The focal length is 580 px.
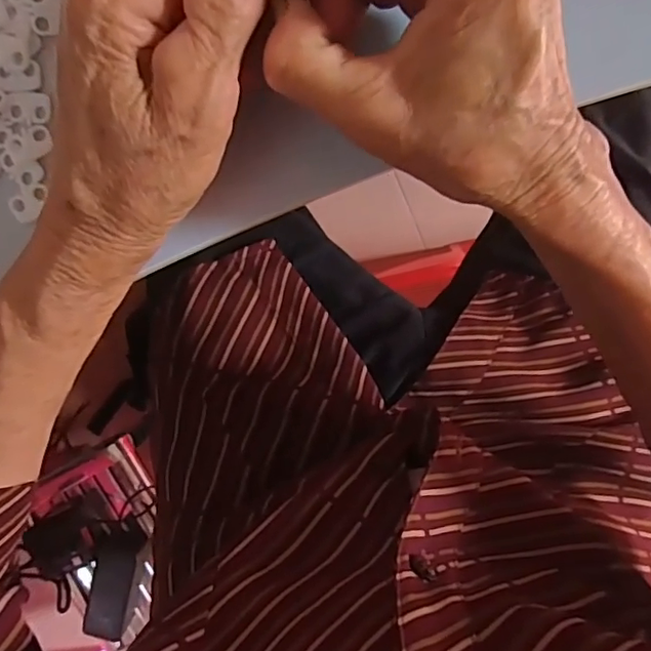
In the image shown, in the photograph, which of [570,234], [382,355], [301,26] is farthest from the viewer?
[382,355]

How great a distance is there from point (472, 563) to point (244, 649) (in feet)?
0.36

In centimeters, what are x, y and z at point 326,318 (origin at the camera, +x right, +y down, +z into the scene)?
(0.1, -0.6, 40.6)

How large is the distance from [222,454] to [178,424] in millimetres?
40

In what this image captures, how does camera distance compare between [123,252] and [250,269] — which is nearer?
[123,252]

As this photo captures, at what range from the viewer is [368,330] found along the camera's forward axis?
39.6 centimetres

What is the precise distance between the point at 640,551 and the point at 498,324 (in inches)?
6.26

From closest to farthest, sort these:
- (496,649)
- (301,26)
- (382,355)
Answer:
1. (301,26)
2. (496,649)
3. (382,355)

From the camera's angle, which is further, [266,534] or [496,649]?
[266,534]

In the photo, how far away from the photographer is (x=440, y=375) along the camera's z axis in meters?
0.38

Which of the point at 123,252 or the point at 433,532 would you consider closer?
the point at 123,252

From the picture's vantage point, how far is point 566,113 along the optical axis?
0.18m

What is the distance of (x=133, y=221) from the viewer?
0.604 feet

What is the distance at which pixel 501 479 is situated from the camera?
1.037ft

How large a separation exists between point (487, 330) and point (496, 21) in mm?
272

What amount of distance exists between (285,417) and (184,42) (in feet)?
0.86

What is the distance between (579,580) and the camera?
0.27m

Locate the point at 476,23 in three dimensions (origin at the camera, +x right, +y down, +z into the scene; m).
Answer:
(0.039, -0.079, 0.150)

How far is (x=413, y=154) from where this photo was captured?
0.573ft

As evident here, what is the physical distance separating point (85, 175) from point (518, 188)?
0.13 meters

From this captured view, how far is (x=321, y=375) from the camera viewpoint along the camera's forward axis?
38.8 cm

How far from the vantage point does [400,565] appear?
0.26m

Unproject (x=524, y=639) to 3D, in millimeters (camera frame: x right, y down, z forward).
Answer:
(74, 117, 222)
